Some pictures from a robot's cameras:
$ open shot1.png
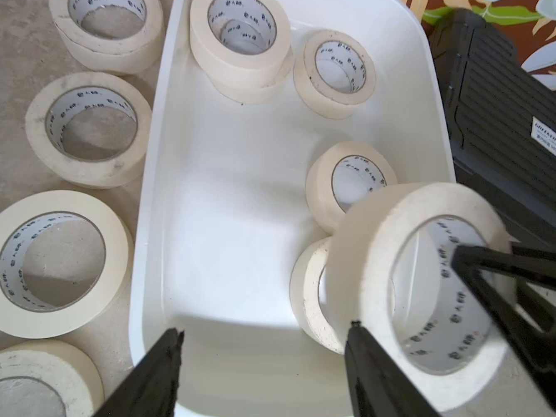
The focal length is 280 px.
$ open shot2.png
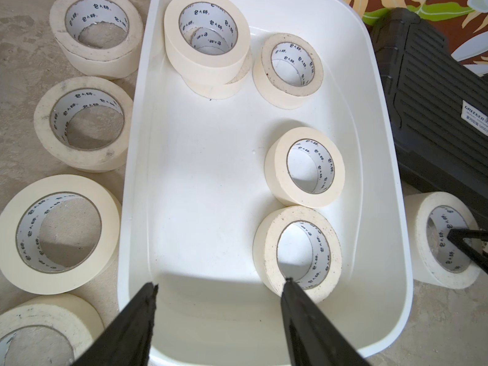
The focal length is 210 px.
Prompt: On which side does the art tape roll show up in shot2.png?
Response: Left

